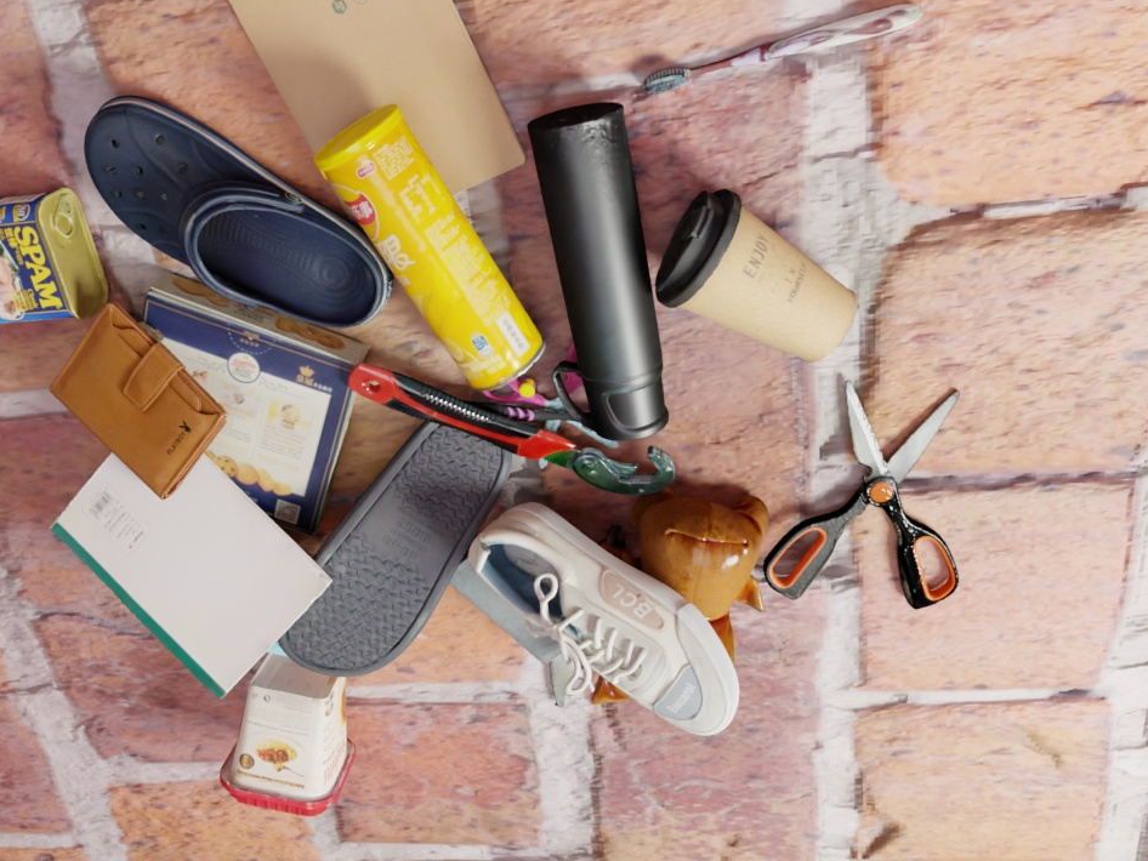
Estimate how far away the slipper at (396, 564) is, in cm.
95.6
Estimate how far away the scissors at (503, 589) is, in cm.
101.4
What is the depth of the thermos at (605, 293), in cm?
82.1
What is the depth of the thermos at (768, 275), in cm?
80.1
